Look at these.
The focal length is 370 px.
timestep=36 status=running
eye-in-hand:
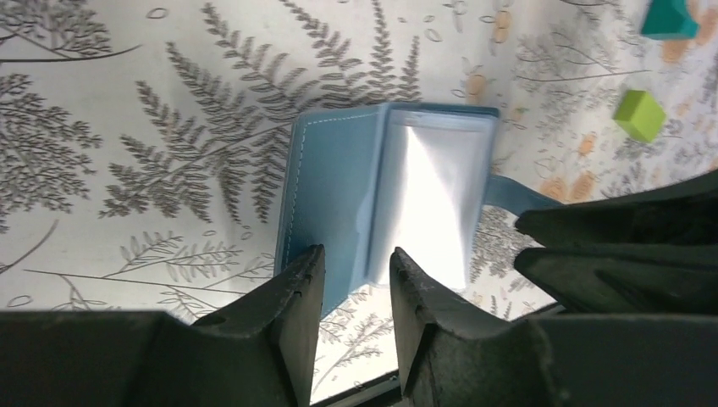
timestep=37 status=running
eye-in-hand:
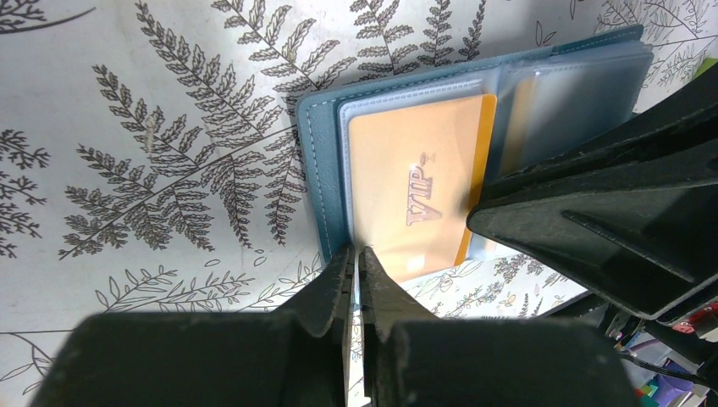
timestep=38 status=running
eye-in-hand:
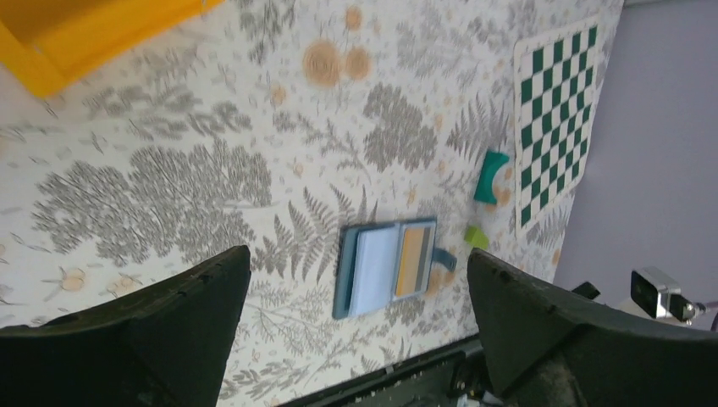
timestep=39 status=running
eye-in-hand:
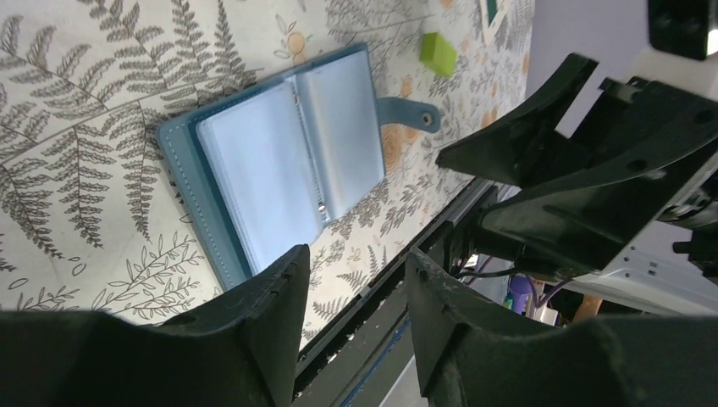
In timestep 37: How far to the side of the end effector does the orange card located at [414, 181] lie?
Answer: right 0.9 in
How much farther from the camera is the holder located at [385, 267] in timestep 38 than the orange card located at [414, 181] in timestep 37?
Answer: 10.8 in
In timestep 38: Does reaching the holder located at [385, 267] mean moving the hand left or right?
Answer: right
